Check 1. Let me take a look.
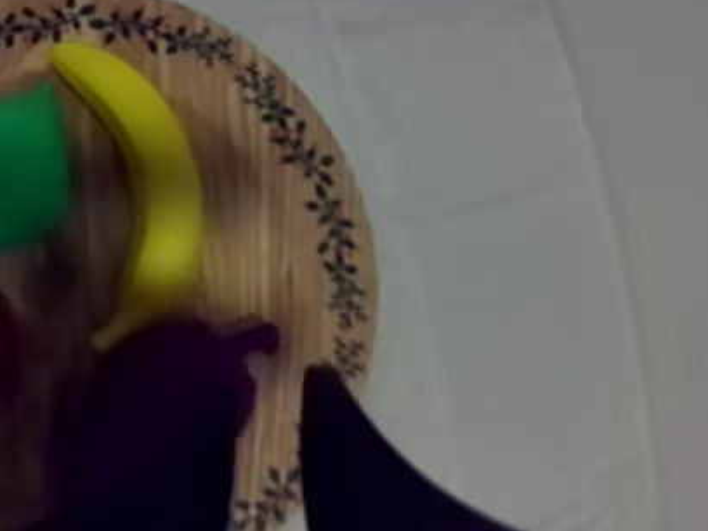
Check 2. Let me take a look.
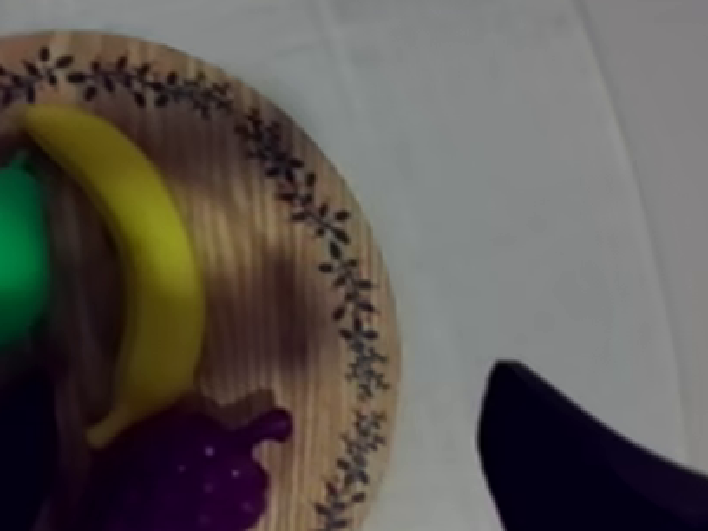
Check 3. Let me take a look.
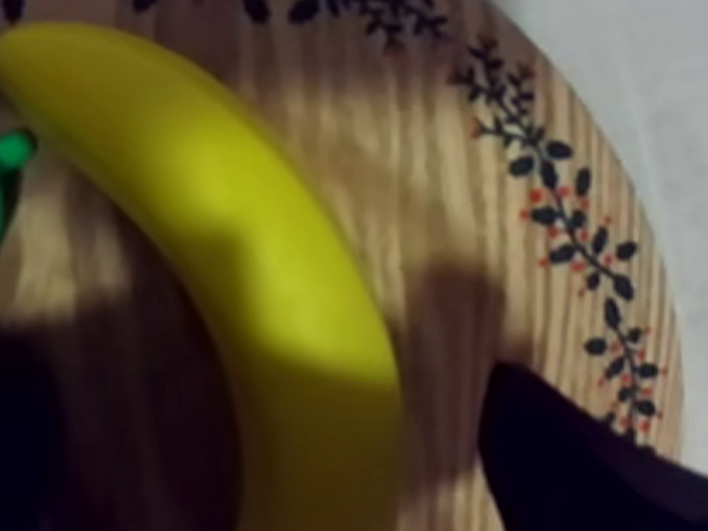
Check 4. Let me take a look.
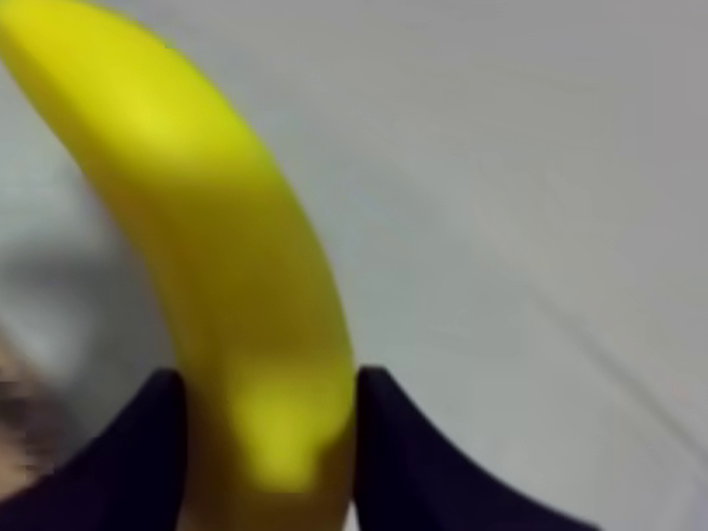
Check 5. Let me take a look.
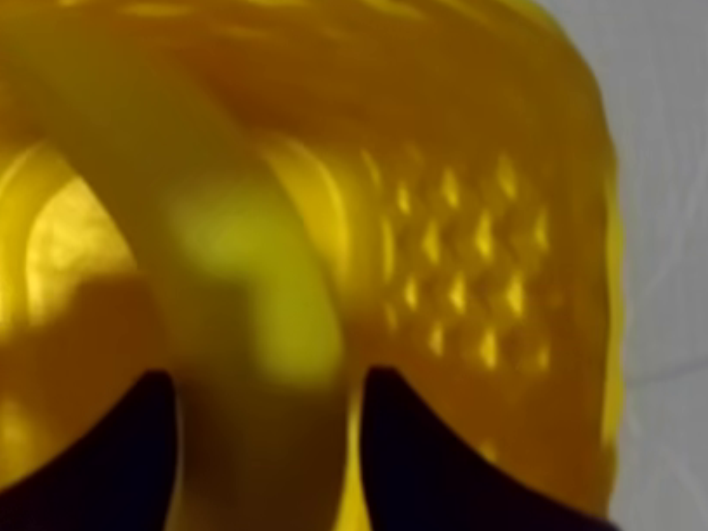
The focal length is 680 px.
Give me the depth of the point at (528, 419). approx. 15.8 cm
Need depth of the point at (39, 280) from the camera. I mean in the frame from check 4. approx. 32.4 cm
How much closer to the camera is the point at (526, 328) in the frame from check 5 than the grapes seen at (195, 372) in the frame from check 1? 11.4 cm
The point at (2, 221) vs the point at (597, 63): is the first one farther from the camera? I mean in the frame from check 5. no
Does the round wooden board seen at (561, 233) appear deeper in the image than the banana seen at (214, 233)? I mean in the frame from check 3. yes
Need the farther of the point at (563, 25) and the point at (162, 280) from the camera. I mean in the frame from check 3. the point at (563, 25)
